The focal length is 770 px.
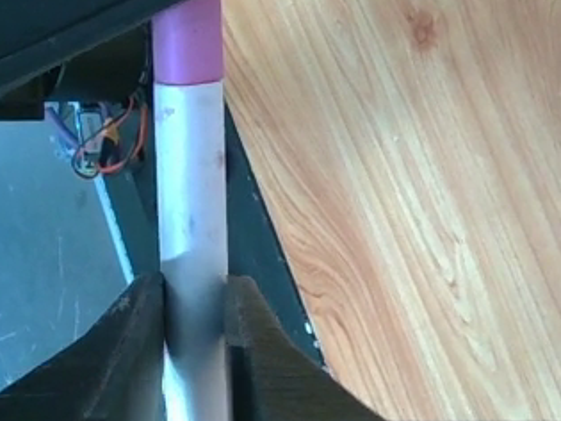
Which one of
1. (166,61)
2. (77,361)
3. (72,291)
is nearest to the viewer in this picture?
(77,361)

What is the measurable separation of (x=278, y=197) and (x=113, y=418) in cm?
27.9

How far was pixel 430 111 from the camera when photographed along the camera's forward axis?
307 millimetres

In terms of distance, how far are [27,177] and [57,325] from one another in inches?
4.33

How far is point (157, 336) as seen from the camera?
5.53 inches

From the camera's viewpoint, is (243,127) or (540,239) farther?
(243,127)

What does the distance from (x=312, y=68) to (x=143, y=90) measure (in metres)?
0.113

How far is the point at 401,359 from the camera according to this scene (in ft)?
1.078

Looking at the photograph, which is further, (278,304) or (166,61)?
(278,304)

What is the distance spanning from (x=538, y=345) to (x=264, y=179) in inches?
5.92

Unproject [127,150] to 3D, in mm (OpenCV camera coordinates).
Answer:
(-90, -35, 442)

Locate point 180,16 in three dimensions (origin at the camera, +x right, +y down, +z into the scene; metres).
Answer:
(-0.017, -0.033, 0.128)

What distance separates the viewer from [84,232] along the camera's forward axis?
0.498 m

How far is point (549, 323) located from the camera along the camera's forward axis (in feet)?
0.923

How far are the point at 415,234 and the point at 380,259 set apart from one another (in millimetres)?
22

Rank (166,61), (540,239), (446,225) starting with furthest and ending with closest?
(446,225), (540,239), (166,61)

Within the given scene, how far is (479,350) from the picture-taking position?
30.3 centimetres

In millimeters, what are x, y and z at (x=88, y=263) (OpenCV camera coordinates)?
(-127, 34, 498)

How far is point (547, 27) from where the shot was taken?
0.271 meters

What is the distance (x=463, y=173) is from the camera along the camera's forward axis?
0.984ft

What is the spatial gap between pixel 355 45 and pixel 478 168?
7.8cm

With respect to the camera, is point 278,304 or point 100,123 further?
point 100,123

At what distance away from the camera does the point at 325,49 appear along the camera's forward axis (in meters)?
0.341
